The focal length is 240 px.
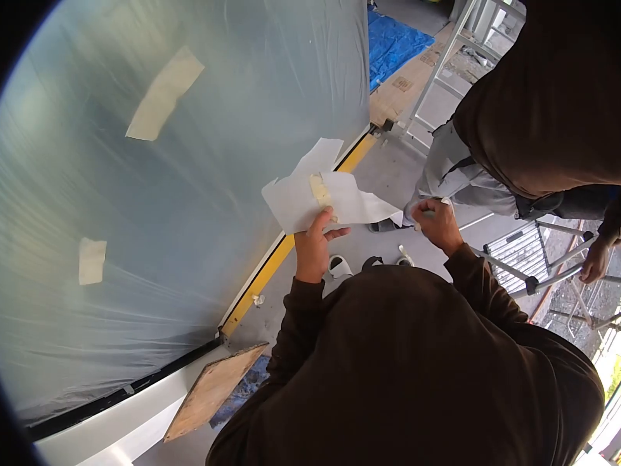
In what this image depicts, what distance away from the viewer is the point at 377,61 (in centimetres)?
139.4

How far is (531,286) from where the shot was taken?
0.457 meters

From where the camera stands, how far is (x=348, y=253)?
1.328 meters

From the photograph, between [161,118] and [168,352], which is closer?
[161,118]

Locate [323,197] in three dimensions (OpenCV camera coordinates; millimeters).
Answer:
(23, -63, 418)

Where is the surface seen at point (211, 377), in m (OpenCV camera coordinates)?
(-0.524, 0.715, 0.971)

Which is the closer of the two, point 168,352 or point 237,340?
point 168,352

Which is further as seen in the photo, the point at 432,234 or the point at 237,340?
the point at 237,340

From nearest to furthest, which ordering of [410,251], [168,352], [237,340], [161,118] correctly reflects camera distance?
[161,118], [168,352], [410,251], [237,340]

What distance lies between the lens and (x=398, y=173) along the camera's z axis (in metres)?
1.320

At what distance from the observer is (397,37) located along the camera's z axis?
54.52 inches

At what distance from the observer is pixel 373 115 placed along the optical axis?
1383 millimetres

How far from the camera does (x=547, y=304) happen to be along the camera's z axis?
3.710 feet

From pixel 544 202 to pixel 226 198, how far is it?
2.998 ft

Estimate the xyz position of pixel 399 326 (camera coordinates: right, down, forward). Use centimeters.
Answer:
(10.5, 11.2, 25.7)

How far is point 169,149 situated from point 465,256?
0.617m

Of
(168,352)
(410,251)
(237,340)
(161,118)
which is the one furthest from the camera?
(237,340)

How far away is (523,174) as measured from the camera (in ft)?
1.075

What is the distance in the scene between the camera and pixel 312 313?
0.416m

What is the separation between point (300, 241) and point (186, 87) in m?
0.374

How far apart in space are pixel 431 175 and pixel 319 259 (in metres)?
0.593

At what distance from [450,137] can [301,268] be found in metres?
0.542

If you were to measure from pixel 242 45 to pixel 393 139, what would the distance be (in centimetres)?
116.3
